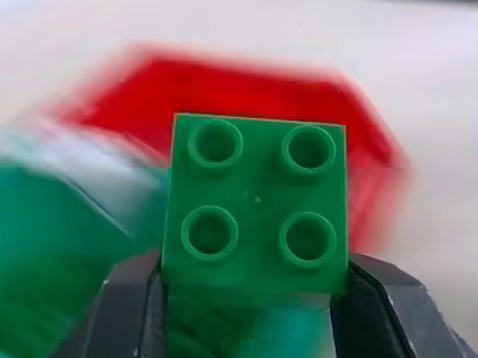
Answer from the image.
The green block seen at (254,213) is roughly 3.1 cm across.
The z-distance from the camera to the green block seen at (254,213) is 9.3 cm.
